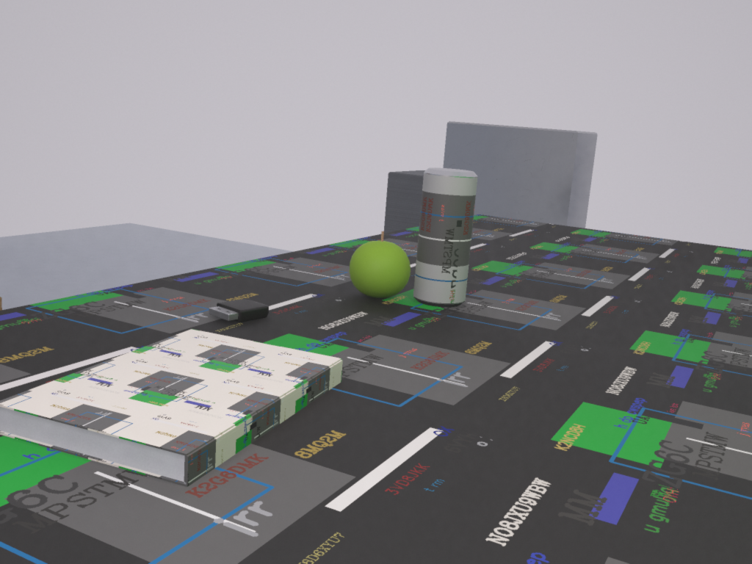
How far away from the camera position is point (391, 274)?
2.520 ft

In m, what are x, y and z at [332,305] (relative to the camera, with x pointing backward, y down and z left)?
(-0.752, 0.022, 0.042)

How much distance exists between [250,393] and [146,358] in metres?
0.090

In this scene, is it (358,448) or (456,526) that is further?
(358,448)

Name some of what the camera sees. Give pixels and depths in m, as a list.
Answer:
- book (172, 404): 0.432 m
- plug (240, 310): 0.665 m

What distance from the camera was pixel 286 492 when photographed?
14.86 inches

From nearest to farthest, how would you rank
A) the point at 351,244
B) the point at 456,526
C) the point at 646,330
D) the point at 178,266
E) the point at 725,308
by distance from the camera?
the point at 456,526
the point at 646,330
the point at 725,308
the point at 351,244
the point at 178,266

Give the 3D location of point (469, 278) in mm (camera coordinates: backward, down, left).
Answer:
(-932, -4, -111)

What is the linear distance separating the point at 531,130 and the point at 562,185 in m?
0.151

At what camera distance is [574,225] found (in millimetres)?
1929

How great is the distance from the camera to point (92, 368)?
0.479 meters

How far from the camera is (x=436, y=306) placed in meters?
0.778

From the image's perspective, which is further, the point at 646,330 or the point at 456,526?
the point at 646,330

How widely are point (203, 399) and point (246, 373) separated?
0.170 ft

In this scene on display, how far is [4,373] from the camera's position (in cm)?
50.6

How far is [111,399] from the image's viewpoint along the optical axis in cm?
43.2

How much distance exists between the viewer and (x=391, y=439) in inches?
17.67

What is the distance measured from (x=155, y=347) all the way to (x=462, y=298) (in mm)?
348
